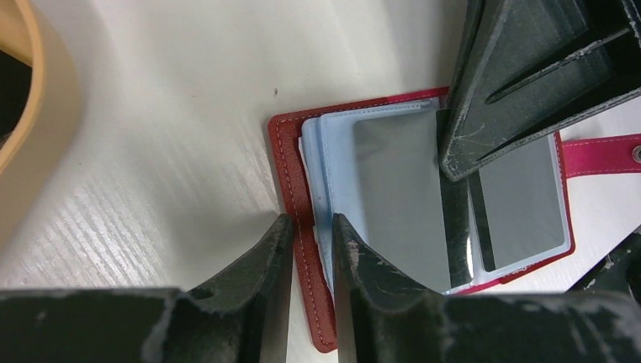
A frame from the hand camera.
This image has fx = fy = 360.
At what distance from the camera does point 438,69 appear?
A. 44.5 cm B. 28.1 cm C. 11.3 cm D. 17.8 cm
D.
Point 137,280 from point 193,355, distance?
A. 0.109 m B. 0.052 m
A.
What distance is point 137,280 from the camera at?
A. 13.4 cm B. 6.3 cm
A.
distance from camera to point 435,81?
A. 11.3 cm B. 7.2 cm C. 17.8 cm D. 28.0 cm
C.
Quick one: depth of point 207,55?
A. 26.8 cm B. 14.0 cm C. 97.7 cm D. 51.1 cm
B.
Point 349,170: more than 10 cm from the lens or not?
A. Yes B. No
A.
